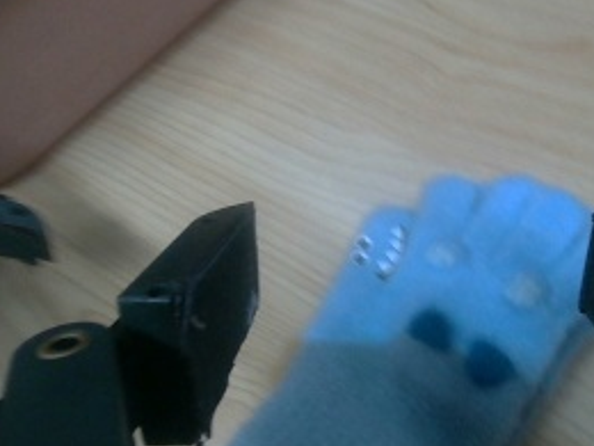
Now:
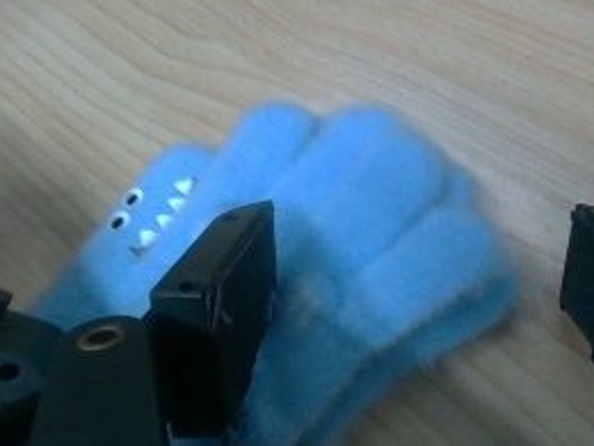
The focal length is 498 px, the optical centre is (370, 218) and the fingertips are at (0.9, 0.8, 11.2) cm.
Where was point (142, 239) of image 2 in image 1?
[383, 269]
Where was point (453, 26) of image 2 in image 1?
[547, 115]
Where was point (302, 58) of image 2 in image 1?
[442, 143]
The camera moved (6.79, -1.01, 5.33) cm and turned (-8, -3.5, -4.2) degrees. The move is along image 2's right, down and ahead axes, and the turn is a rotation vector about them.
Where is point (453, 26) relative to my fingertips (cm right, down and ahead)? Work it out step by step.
In image 1: (547, 115)
Lens distortion: small
Corrected for the turn = (547, 115) rotated by (8, 3.5, 4.2) degrees = (600, 52)
Disparity in x = 600 - 453 = 147 px
Pixels from centre = 600 - 370 = 230 px
Depth = (focal length * move right - pixels from centre * move ahead) / disparity = (498 * 6.79 - 230 * 5.33) / 147 = (3381.42 - 1225.9) / 147 = 2155.52 / 147 = 14.7 cm
Right of the camera = (x - centre x) * depth / focal length = (453 - 370) * 14.7 / 498 = 2.4 cm
Down from the camera = (y - centre y) * depth / focal length = (26 - 218) * 14.7 / 498 = -5.7 cm
From the fingertips = (right, down, depth) - fingertips = (2.4, -5.7, 14.7) - (0.9, 0.8, 11.2) = (1.5, -6.5, 3.5) cm
Between the fingers? no
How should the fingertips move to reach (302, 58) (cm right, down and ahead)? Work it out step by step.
In image 1: (442, 143)
Lens distortion: small
Corrected for the turn = (442, 143) rotated by (8, 3.5, 4.2) degrees = (484, 76)
Disparity in x = 484 - 302 = 182 px
Pixels from centre = 484 - 370 = 114 px
Depth = (focal length * move right - pixels from centre * move ahead) / disparity = (498 * 6.79 - 114 * 5.33) / 182 = (3381.42 - 607.62) / 182 = 2773.8 / 182 = 15.2 cm
Right of the camera = (x - centre x) * depth / focal length = (302 - 370) * 15.2 / 498 = -2.1 cm
Down from the camera = (y - centre y) * depth / focal length = (58 - 218) * 15.2 / 498 = -4.9 cm
From the fingertips = (right, down, depth) - fingertips = (-2.1, -4.9, 15.2) - (0.9, 0.8, 11.2) = (-3.0, -5.7, 4.0) cm
Between the fingers? no
